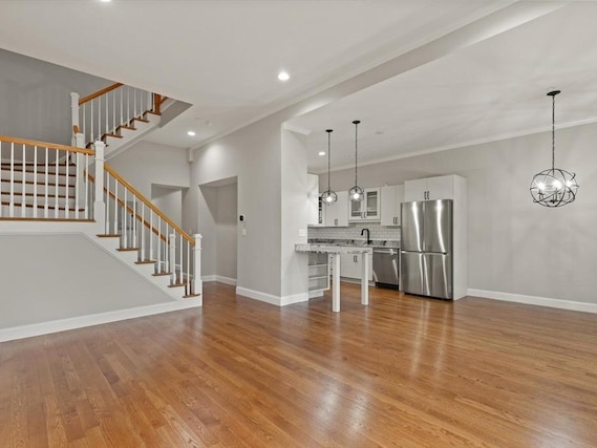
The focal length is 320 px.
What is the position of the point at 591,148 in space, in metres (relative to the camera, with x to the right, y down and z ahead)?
(4.42, -1.14, 5.05)

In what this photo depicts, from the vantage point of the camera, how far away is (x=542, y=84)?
384 cm

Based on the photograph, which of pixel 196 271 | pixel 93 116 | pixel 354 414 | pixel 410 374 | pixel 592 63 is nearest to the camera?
pixel 354 414

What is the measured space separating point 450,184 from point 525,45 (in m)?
3.11

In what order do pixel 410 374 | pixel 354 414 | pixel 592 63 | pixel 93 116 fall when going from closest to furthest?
1. pixel 354 414
2. pixel 410 374
3. pixel 592 63
4. pixel 93 116

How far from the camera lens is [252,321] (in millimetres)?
4287

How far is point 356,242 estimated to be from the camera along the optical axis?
8081mm

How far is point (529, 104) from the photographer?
444 cm

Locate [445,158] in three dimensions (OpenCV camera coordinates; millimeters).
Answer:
(2917, -1295, 6558)

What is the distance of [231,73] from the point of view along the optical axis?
4.07m

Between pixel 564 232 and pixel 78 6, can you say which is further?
pixel 564 232

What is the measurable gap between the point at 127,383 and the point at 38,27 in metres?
3.47

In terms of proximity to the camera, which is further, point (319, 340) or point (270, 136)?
point (270, 136)

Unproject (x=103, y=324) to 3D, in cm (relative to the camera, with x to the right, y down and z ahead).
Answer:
(-249, 128, 406)

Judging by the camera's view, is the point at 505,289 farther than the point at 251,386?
Yes

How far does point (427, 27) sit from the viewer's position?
3.14 meters

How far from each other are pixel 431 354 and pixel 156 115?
600 cm

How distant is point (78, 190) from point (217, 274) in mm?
3846

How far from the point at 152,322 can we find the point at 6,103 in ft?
17.4

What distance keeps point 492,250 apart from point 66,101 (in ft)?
29.1

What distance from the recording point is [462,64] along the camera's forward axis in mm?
3374

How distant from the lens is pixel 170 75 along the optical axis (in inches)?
161

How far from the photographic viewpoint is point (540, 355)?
3.27m
